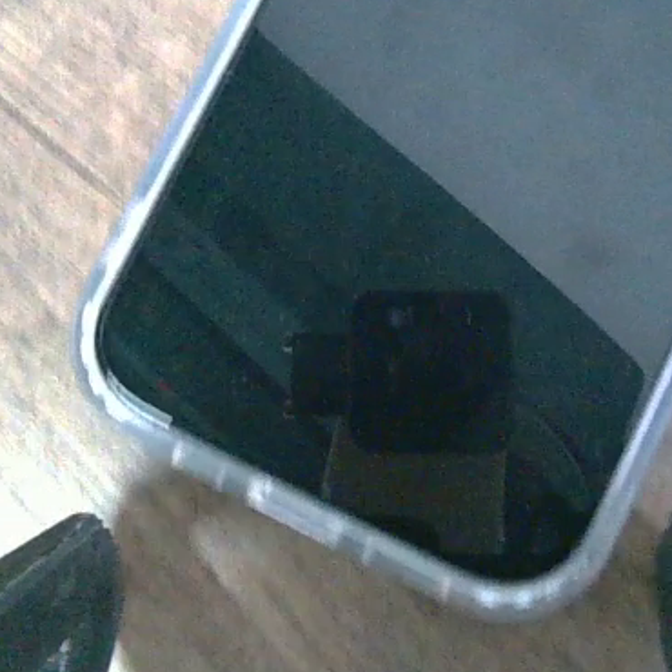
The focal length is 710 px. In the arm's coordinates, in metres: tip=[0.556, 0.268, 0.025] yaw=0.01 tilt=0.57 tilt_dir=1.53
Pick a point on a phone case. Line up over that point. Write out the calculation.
Phone case: pixel (500, 602)
Spot straight below the gripper: (389, 559)
Offset right in the image ≈ 0.014 m
Offset up in the image ≈ -0.005 m
Image right, in the arm's axes = (cos(yaw), sin(yaw)) = (cos(0.01), sin(0.01)) = (1.000, 0.010)
Image up, in the arm's axes = (-sin(yaw), cos(yaw)) = (-0.010, 1.000)
Move = offset right * image right + offset up * image up = 0.014 * (1.000, 0.010) + (-0.005) * (-0.010, 1.000) = (0.014, -0.005) m
New position = tip + move = (0.556, 0.268) + (0.014, -0.005) = (0.570, 0.263) m
Length of the move = sqrt(0.014^2 + (-0.005)^2) = 0.015 m
Already lined up (within 0.02 m)? 0.015 < 0.02, so yes
